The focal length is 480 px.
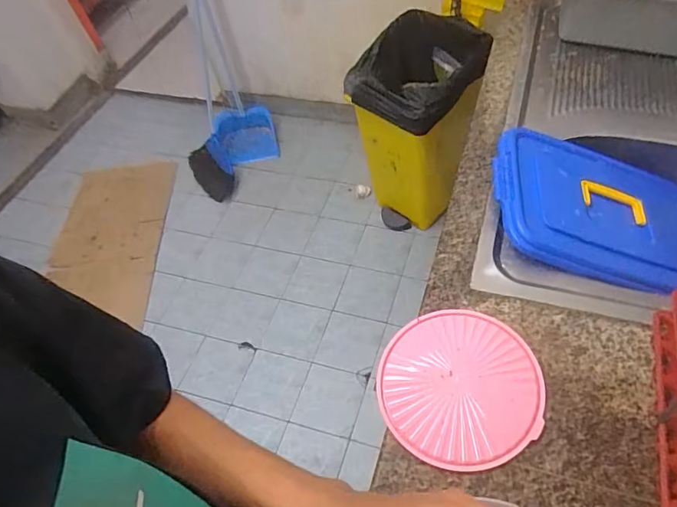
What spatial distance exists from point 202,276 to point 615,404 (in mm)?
1542

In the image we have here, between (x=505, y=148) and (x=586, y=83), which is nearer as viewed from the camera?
(x=505, y=148)

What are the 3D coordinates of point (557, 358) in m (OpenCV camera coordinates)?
(0.296, 0.142, 0.623)

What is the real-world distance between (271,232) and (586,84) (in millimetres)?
1254

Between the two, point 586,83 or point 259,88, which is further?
point 259,88

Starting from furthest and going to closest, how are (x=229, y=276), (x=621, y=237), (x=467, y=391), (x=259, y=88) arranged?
1. (x=259, y=88)
2. (x=229, y=276)
3. (x=621, y=237)
4. (x=467, y=391)

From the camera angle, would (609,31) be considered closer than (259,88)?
Yes

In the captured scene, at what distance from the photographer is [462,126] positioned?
145.0 cm

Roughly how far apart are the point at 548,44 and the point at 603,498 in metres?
0.961

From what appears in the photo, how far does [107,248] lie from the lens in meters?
1.921

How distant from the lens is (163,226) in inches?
78.72

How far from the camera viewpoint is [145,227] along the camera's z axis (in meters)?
1.997

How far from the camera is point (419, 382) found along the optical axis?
0.621 m

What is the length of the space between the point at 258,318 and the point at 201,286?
0.936 feet

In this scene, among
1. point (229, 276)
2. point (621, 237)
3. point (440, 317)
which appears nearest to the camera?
point (440, 317)

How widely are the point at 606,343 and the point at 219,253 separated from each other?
153.7 cm

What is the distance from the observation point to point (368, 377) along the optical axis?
1539 mm

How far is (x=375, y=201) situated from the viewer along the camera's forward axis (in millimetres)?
1913

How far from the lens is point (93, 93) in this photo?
2.362m

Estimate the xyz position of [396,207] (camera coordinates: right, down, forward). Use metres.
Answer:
(0.222, -0.175, 1.798)

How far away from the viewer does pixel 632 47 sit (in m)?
0.991

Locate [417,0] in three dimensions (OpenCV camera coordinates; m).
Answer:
(0.252, -0.804, 1.505)

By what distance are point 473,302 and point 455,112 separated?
0.908 metres
